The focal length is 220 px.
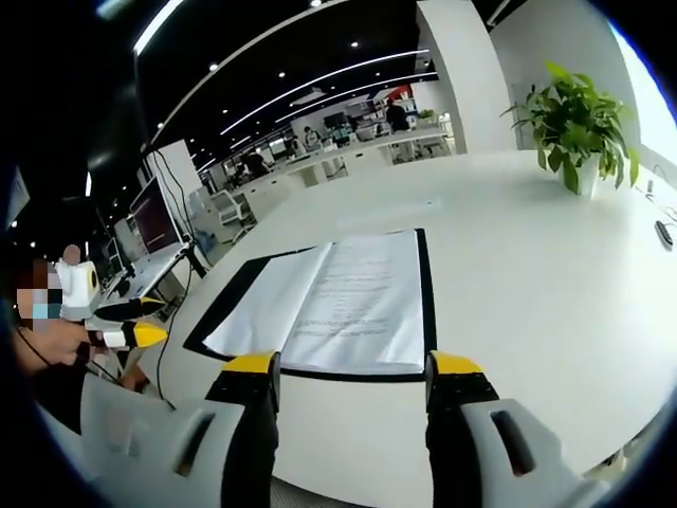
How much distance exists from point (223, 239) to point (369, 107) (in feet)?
13.648

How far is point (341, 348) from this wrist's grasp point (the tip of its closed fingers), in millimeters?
136

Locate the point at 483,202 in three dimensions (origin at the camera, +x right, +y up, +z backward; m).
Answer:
(0.330, 0.136, -0.457)

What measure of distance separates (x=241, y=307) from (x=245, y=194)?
9.368 ft

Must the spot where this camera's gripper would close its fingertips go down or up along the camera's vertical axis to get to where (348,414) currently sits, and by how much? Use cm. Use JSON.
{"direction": "down", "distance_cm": 9.9}

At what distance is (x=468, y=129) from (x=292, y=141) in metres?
4.728

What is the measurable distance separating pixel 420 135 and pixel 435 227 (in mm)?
2303

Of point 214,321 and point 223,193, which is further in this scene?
point 223,193

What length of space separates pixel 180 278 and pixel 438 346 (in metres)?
2.143

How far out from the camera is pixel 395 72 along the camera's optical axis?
14.801 feet

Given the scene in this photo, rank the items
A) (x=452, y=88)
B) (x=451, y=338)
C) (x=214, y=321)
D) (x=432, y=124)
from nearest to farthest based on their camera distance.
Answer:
(x=451, y=338)
(x=214, y=321)
(x=452, y=88)
(x=432, y=124)

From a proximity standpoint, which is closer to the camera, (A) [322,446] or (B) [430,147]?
(A) [322,446]

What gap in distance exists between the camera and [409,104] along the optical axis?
482.6cm

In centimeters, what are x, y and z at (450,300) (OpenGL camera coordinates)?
(13.7, -5.5, -27.3)

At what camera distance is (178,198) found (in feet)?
10.519

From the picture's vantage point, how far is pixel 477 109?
6.056ft

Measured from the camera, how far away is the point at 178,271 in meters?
1.606

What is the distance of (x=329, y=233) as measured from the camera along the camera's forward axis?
0.577 meters

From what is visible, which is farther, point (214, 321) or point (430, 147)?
point (430, 147)

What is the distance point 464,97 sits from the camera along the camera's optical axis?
1.813m

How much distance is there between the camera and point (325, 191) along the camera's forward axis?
1.004 metres

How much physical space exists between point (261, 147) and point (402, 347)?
6289 millimetres

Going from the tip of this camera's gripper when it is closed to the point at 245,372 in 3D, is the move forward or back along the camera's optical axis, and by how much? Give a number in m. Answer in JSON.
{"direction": "back", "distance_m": 0.045}

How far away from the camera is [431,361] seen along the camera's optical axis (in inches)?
3.62

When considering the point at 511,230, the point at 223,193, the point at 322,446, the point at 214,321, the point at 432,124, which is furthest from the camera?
the point at 432,124

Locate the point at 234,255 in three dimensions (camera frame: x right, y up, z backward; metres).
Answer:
(-0.392, 0.010, -0.701)

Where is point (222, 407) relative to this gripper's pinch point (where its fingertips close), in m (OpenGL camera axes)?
(-0.047, 0.011, 0.071)
